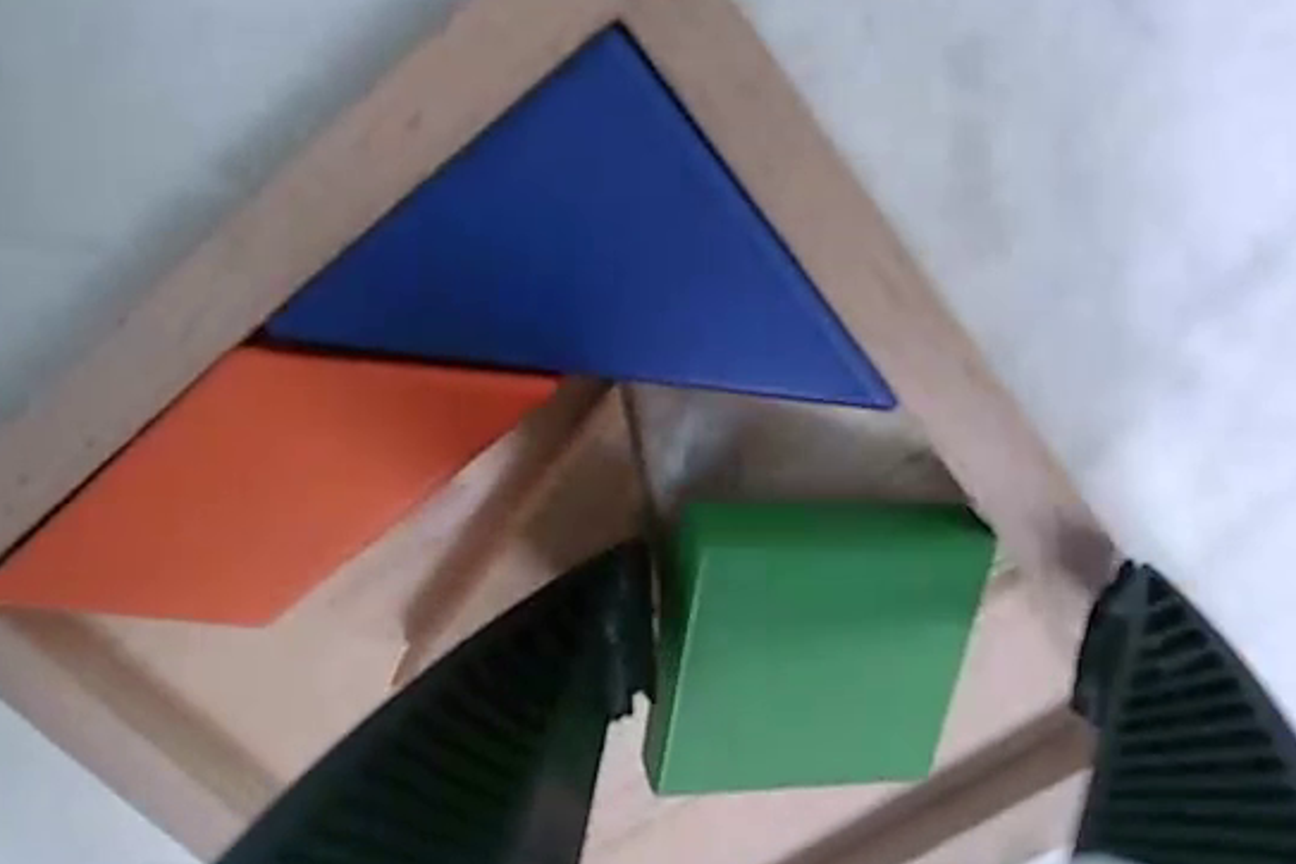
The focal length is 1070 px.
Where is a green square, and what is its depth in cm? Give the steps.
Pixel: (815, 645)
Endpoints: (657, 649), (965, 649)
Span in pixels = 965 - 657 = 308 px
True span: about 3.6 cm
Distance from the camera = focal length * true span / span in pixels = 1070 * 3.6 / 308 = 12.5 cm
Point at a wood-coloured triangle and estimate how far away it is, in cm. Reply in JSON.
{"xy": [552, 511], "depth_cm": 12.8}
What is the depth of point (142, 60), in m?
0.108
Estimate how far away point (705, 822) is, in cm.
14.8
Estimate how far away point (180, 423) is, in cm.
11.5
